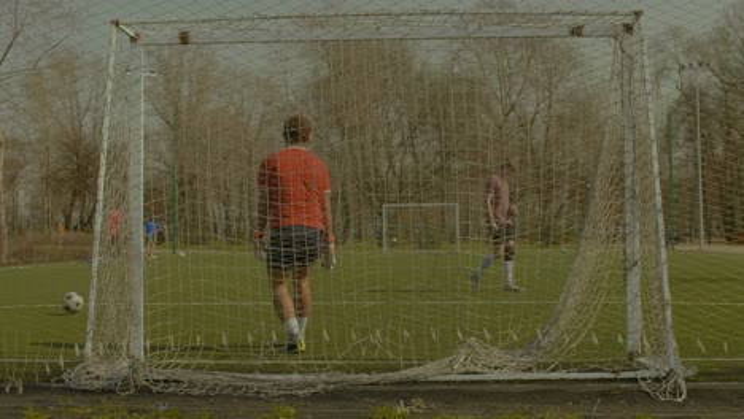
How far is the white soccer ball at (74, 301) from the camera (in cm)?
1000.0
